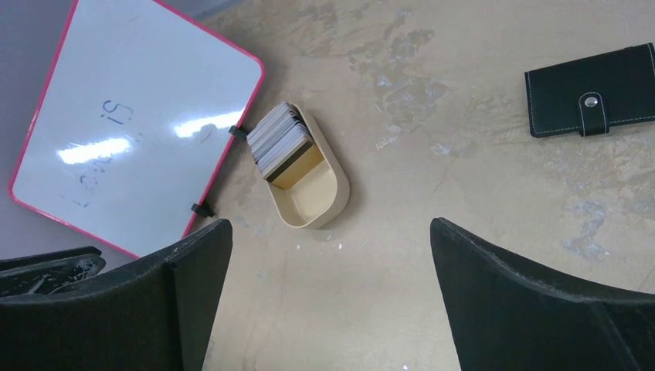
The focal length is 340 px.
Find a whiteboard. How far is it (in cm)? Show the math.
Position in the image: (153, 84)
Edges: (46, 83), (219, 162)
Apparent span = √((219 - 46)² + (162 - 83)²) = 190 px
Actual span ≈ 29.2 cm
Depth = focal length · actual span / apparent span = 340 · 29.2 / 190 = 52.3 cm
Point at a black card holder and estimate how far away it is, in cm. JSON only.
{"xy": [590, 93], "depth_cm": 32.0}
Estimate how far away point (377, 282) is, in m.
0.421
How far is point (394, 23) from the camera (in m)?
0.473
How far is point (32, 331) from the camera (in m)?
0.052
